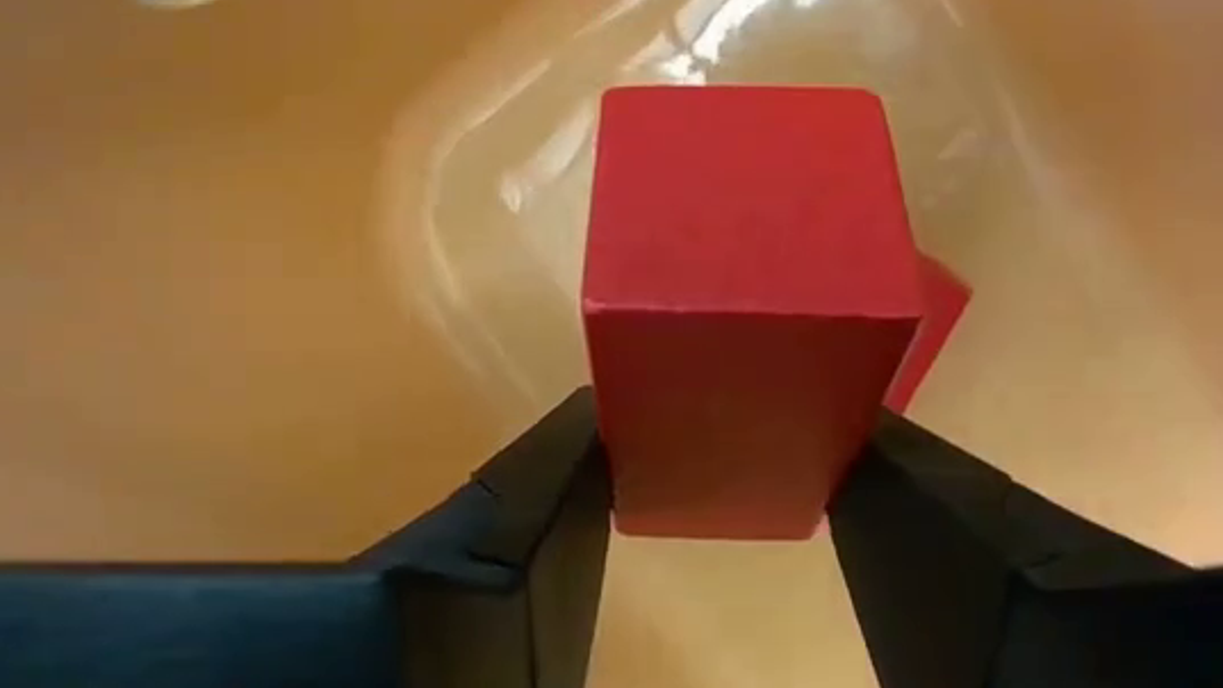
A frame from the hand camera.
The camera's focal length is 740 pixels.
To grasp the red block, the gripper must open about 3.0 centimetres.
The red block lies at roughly 6.5 centimetres from the camera.
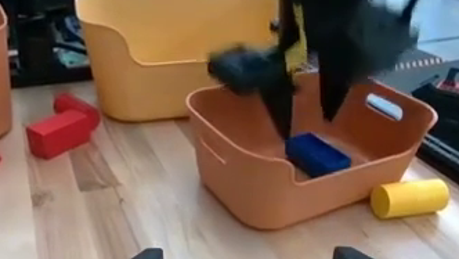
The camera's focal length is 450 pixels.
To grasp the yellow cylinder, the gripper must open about 3.0 centimetres.
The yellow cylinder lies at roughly 39.4 centimetres from the camera.
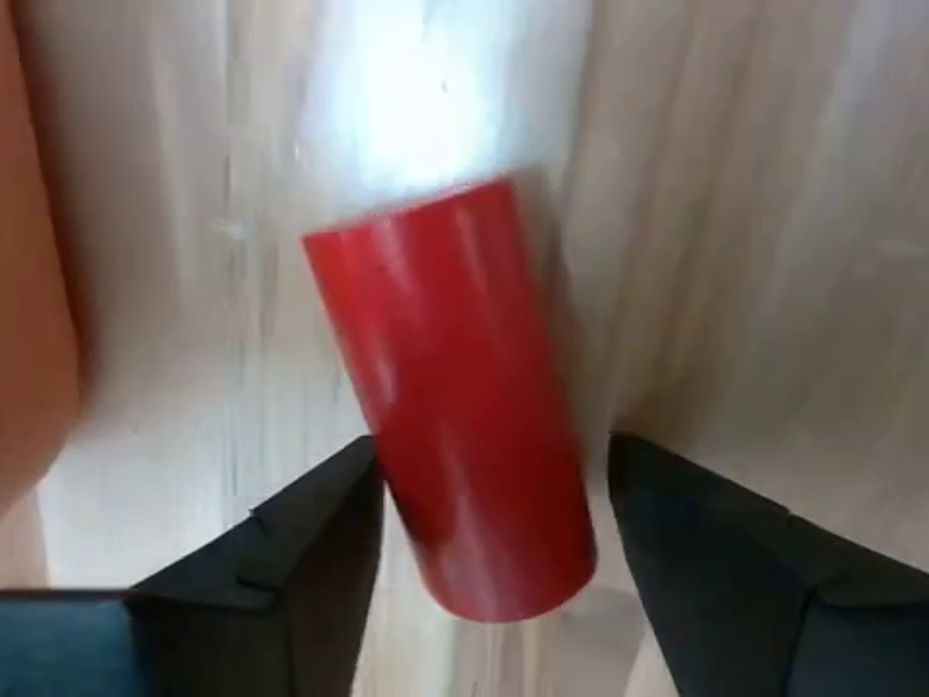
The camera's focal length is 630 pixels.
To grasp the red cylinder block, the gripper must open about 2.8 centimetres.
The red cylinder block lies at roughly 8.4 centimetres from the camera.
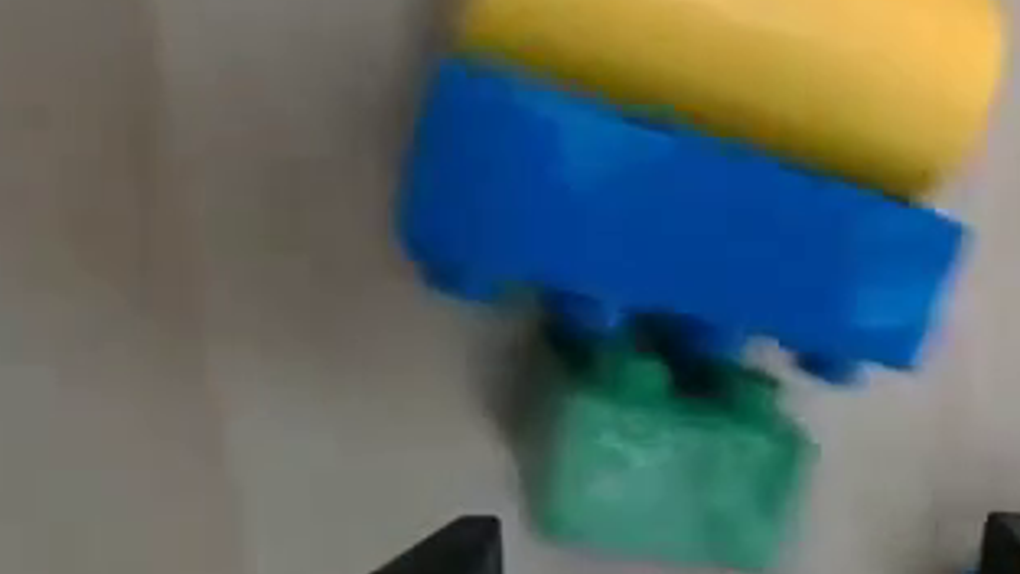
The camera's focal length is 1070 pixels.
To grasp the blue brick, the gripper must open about 2.3 centimetres.
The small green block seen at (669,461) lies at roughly 15.0 centimetres from the camera.
